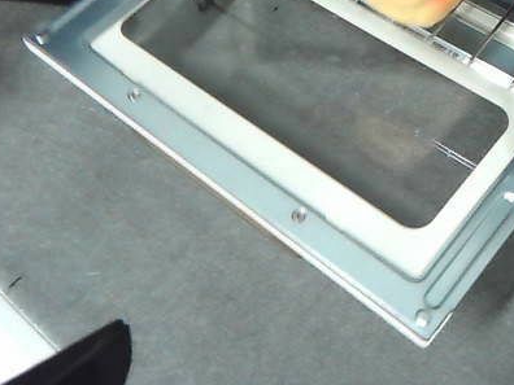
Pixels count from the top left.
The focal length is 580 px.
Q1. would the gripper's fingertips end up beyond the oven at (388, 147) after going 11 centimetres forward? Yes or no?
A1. no

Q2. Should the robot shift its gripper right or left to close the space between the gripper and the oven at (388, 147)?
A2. right

